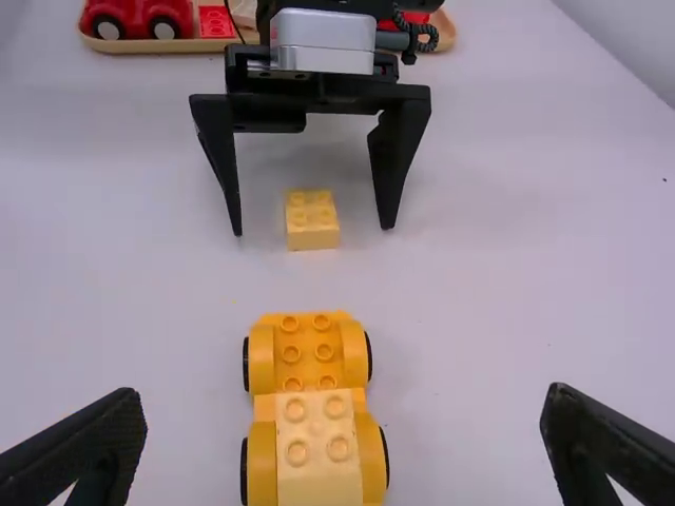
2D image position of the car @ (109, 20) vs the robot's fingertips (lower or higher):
Higher.
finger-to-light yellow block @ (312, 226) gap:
16.8 cm.
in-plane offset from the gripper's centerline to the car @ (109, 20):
20.4 cm left, 10.3 cm up.
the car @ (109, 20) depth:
35.8 cm.
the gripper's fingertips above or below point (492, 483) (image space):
Above.
